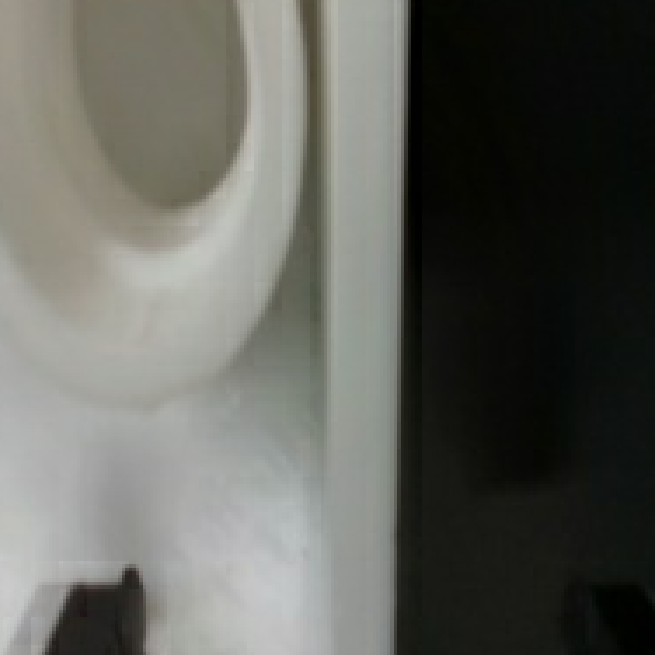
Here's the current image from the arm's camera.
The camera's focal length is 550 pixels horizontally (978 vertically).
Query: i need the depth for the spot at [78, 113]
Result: 2.8 inches.
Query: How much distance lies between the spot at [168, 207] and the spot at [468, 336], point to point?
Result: 1.9 inches.
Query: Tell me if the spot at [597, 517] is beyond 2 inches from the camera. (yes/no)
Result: Yes.
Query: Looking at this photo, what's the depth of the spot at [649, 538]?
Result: 4.0 inches.
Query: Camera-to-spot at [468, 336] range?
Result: 3.5 inches.
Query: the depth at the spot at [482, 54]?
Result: 3.1 inches.
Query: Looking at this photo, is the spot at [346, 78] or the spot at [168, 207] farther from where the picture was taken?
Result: The spot at [168, 207].
